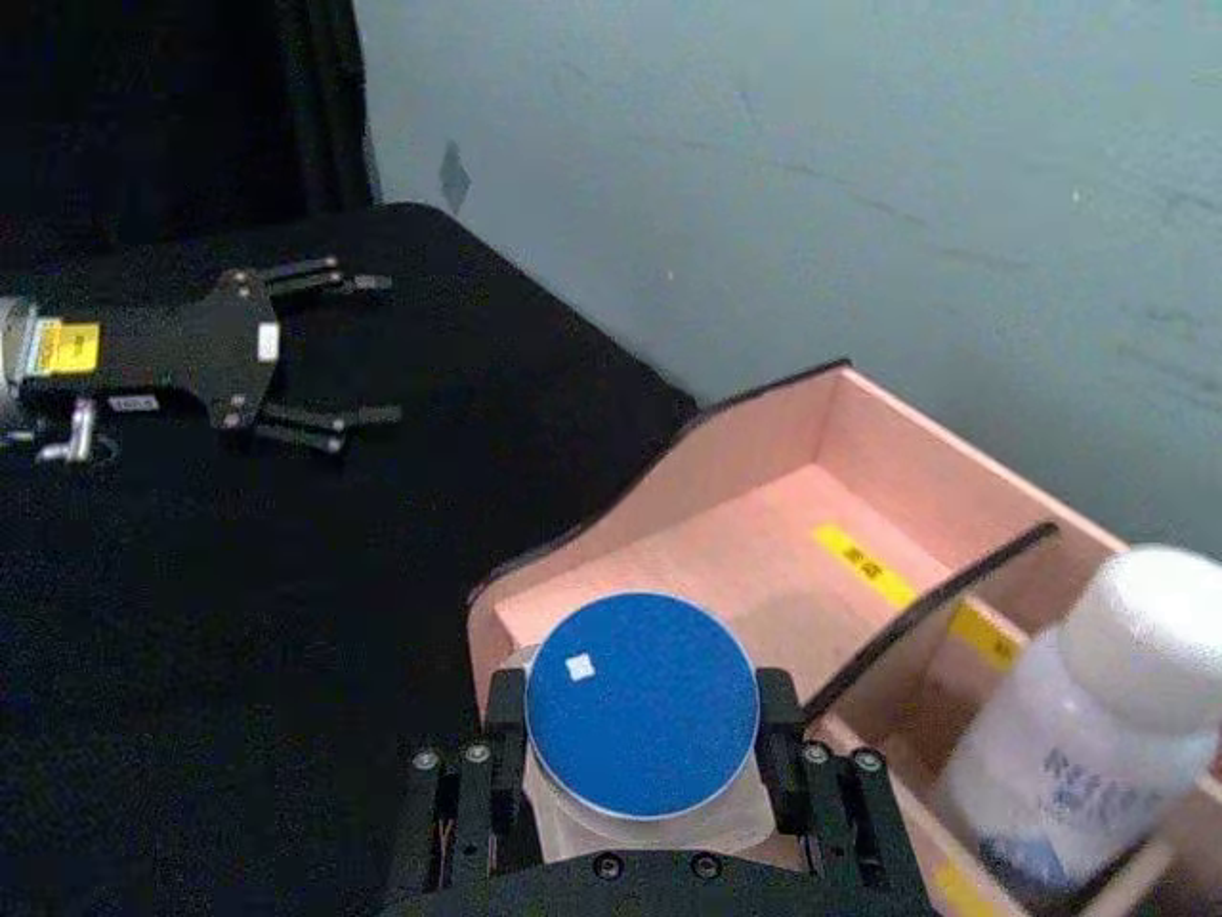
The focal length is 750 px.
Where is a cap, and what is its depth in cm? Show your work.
Pixel: (1138, 640)
Edges: (1139, 547), (1139, 726)
Span in the image = 726 - 547 = 179 px
Actual span ≈ 3.9 cm
Depth = focal length * actual span / span in the image = 750 * 3.9 / 179 = 16.3 cm
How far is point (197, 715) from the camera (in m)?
0.338
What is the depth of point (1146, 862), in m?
0.205
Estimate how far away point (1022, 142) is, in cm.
30.9
